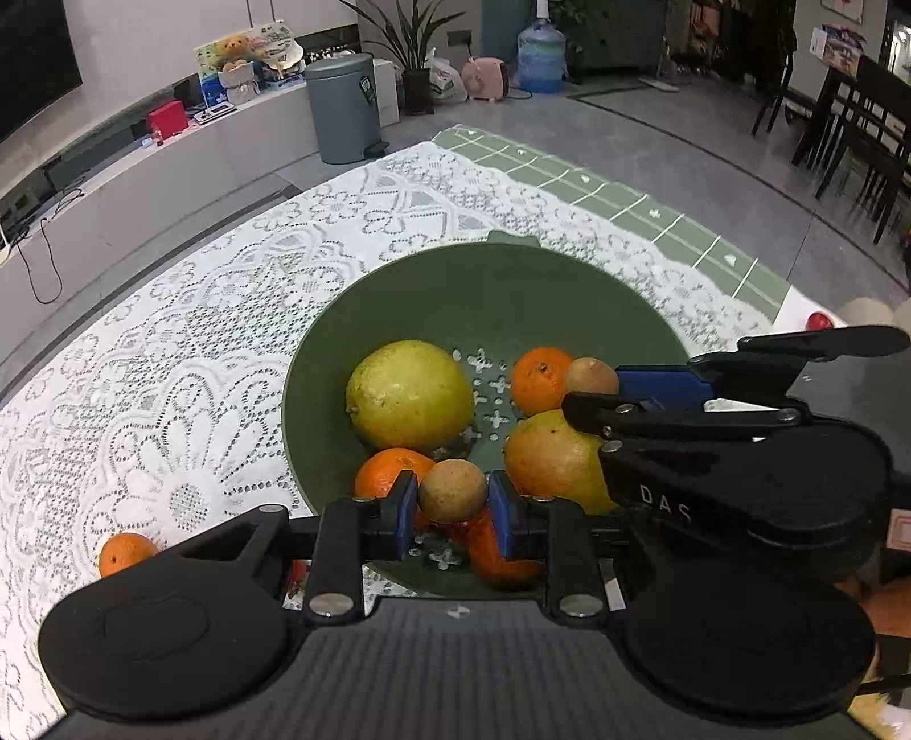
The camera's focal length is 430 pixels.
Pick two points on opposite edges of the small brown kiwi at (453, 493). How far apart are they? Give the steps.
Physical span ≈ 2.4 cm
Edges: (453, 459), (453, 523)
Span in pixels = 523 - 459 = 64 px
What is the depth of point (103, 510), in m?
0.226
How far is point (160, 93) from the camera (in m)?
1.068
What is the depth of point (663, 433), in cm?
12.0
